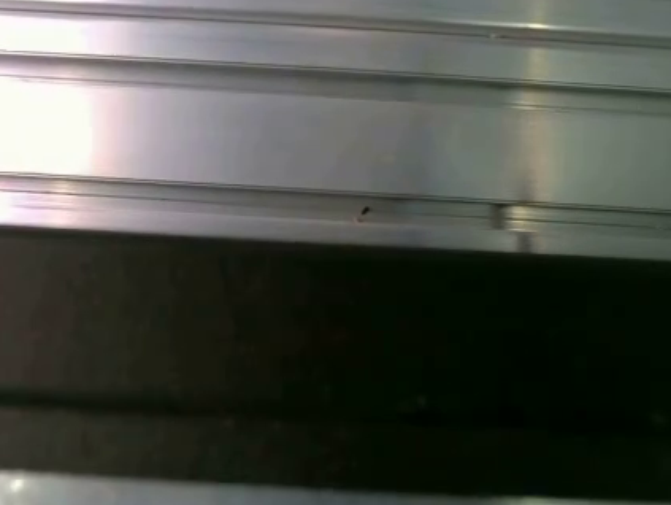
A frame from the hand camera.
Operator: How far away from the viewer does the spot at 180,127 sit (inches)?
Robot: 8.3 in
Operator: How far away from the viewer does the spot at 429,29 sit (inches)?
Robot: 8.3 in
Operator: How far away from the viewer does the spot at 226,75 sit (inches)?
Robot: 8.3 in
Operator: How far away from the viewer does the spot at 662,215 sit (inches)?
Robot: 8.8 in
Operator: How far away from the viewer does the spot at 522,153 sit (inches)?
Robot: 8.7 in
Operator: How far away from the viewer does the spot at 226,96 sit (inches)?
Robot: 8.3 in
